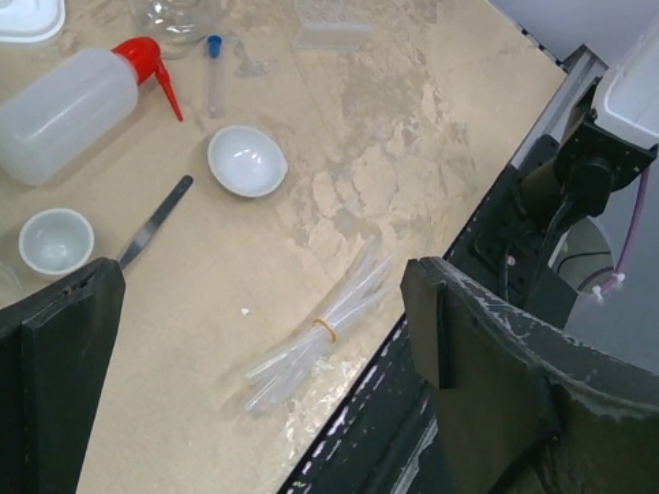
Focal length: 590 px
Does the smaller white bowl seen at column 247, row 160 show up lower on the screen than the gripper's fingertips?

No.

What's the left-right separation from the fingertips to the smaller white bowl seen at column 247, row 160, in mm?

Should be 37 millimeters to the left.

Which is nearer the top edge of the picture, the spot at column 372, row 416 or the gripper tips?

The gripper tips are nearer the top of the picture than the spot at column 372, row 416.

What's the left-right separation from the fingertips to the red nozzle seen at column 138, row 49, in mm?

Should be 120 millimeters to the left.

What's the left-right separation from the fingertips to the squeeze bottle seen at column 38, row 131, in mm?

Should be 167 millimeters to the left.

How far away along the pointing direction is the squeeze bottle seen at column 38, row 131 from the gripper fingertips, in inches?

The squeeze bottle seen at column 38, row 131 is 7.9 inches ahead.

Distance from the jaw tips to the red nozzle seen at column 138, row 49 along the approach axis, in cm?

Around 29.7 centimeters to go.

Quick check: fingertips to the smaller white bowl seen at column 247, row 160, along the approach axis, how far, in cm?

I'd say 25.1 centimeters.

